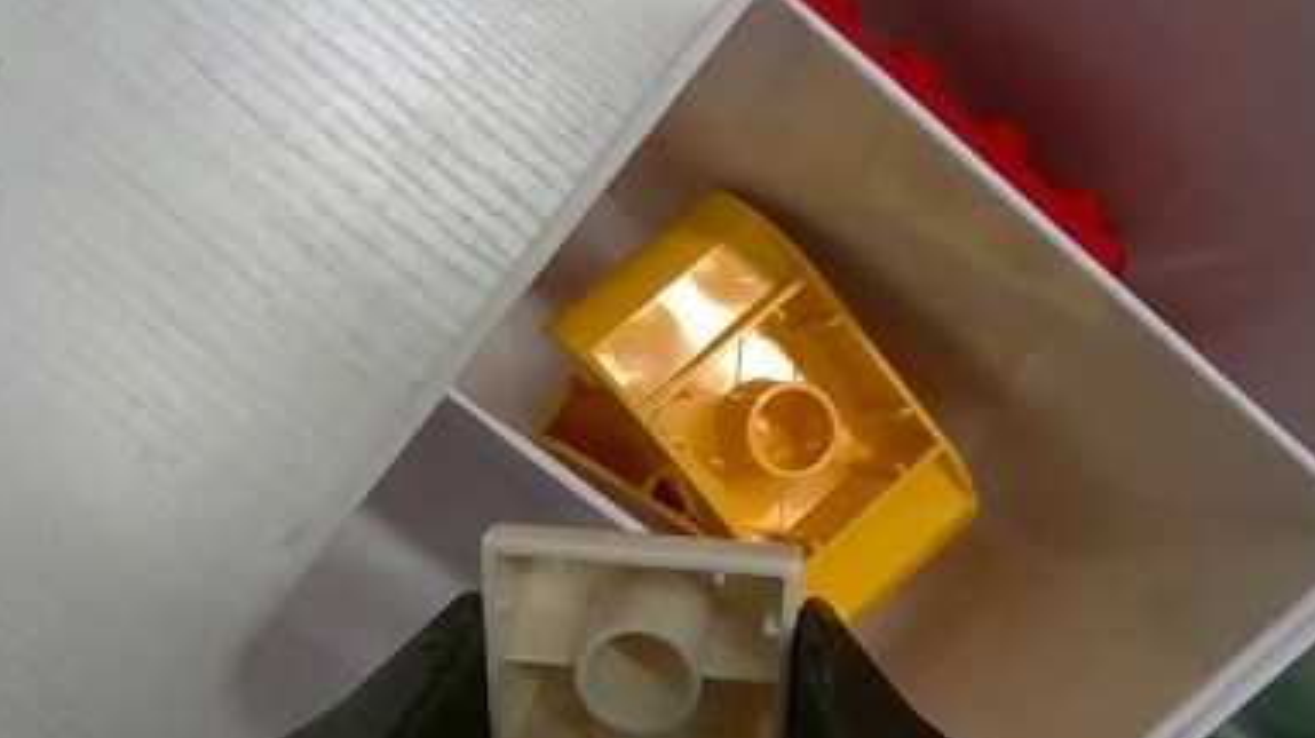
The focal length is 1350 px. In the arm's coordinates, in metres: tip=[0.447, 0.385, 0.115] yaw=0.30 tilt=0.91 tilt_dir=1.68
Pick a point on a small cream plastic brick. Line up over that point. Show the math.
Small cream plastic brick: pixel (640, 650)
Going straight down, the gripper lands at: (641, 633)
Offset right in the picture ≈ -0.002 m
Offset up in the picture ≈ -0.002 m
Picture right, in the arm's axes = (cos(yaw), sin(yaw)) = (cos(0.30), sin(0.30)) = (0.955, 0.296)
Picture up, in the arm's axes = (-sin(yaw), cos(yaw)) = (-0.296, 0.955)
Move = offset right × picture right + offset up × picture up = -0.002 × (0.955, 0.296) + (-0.002) × (-0.296, 0.955) = (-0.001, -0.003) m
New position = tip + move = (0.447, 0.385) + (-0.001, -0.003) = (0.446, 0.382) m
Length of the move = √((-0.001)² + (-0.003)²) = 0.003 m
Lined up to begin with (within 0.02 m)? 0.003 < 0.02, so yes
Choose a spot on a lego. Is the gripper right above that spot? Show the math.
Lego: pixel (715, 334)
Going straight down, the gripper lands at: (641, 633)
Offset right in the picture ≈ 0.016 m
Offset up in the picture ≈ 0.037 m
Picture right, in the arm's axes = (cos(yaw), sin(yaw)) = (cos(0.30), sin(0.30)) = (0.955, 0.296)
Picture up, in the arm's axes = (-sin(yaw), cos(yaw)) = (-0.296, 0.955)
Move = offset right × picture right + offset up × picture up = 0.016 × (0.955, 0.296) + 0.037 × (-0.296, 0.955) = (0.004, 0.040) m
New position = tip + move = (0.447, 0.385) + (0.004, 0.040) = (0.451, 0.425) m
Length of the move = √(0.004² + 0.040²) = 0.040 m
Lined up (within 0.02 m)? 0.040 ≥ 0.02, so no
